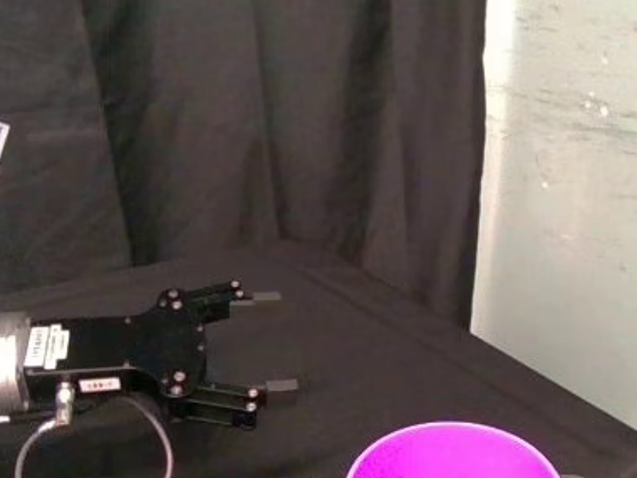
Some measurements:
Q: I want to know how far the point at (379, 247) is from the camera. Answer in cm.
A: 98.7 centimeters.
Q: I want to know how far the point at (19, 400) is from the camera. Answer in cm.
A: 38.3 centimeters.
Q: I want to know how far the point at (523, 314) is from the camera. Answer in cm.
A: 98.5 centimeters.
Q: I want to know how far the point at (41, 223) is from the camera. Answer in cm.
A: 79.6 centimeters.
Q: I want to know how far the point at (176, 193) is from the camera. Answer in cm.
A: 86.2 centimeters.
Q: I want to know how far the point at (82, 123) is from the camera. Answer in cm.
A: 77.5 centimeters.
Q: i need the depth for the point at (42, 259)
Answer in cm.
A: 80.9 centimeters.
Q: Distance of the point at (19, 400) relative to the point at (176, 193) in cm?
A: 50.2 centimeters.
